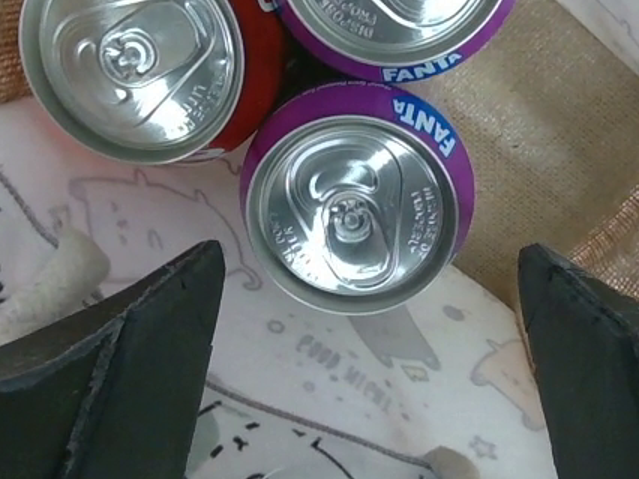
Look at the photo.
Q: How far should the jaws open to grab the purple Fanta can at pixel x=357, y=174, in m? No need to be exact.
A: 0.06 meters.
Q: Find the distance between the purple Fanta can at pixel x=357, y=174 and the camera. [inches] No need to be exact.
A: 6 inches.
